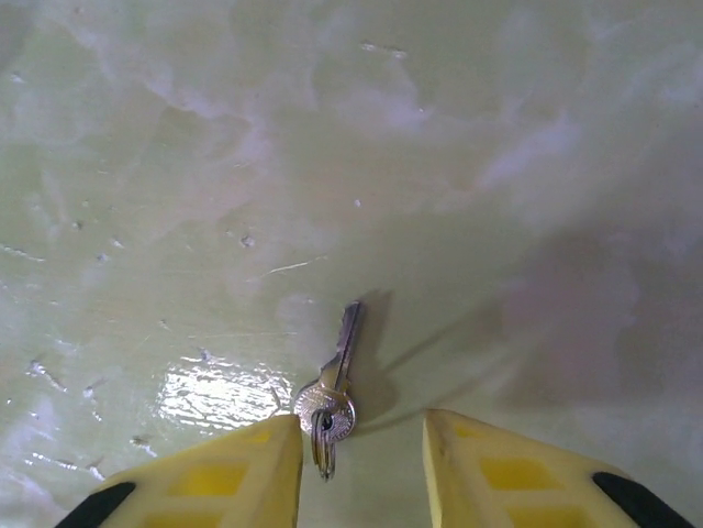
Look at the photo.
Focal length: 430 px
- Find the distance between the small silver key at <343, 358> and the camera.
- ~4.0 inches.
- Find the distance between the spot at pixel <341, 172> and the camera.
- ~3.9 inches.
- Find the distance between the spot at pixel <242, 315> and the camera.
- ~4.2 inches.
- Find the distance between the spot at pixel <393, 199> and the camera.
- ~3.9 inches.
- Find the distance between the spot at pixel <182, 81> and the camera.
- ~4.2 inches.
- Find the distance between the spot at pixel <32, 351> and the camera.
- ~4.8 inches.
